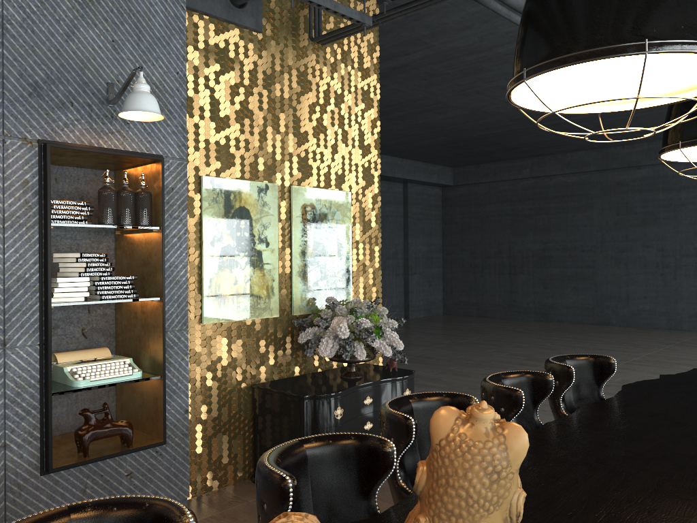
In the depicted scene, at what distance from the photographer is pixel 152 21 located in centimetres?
383

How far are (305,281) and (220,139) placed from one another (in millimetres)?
1363

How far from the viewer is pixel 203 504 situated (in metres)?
4.18

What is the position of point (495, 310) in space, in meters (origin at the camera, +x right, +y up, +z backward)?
(4.12, -1.53, -16.87)

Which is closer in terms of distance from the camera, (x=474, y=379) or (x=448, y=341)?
(x=474, y=379)

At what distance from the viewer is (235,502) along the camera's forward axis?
422 cm

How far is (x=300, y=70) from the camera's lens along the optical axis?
511 cm

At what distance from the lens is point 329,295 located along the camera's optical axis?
5.28 m

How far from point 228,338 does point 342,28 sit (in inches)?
101

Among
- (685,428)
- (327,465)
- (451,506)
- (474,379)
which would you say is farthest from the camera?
(474,379)

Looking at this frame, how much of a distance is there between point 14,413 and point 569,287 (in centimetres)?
1429

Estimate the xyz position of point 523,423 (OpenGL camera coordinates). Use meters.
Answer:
(0.90, -0.86, -3.09)

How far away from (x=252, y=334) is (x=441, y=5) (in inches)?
158

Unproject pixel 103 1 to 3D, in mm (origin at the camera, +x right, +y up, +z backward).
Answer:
(-1463, 1512, -3598)

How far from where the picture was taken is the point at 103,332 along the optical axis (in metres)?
4.18

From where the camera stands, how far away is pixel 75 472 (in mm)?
3450

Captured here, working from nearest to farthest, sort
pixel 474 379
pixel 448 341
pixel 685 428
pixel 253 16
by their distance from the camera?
pixel 685 428
pixel 253 16
pixel 474 379
pixel 448 341

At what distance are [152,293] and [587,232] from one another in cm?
1339

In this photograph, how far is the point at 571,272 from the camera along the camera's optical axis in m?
15.4

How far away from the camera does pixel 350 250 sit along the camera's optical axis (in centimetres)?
548

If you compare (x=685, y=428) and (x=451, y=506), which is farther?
(x=685, y=428)

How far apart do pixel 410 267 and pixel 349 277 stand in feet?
38.1

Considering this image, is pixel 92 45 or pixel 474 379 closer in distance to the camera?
pixel 92 45
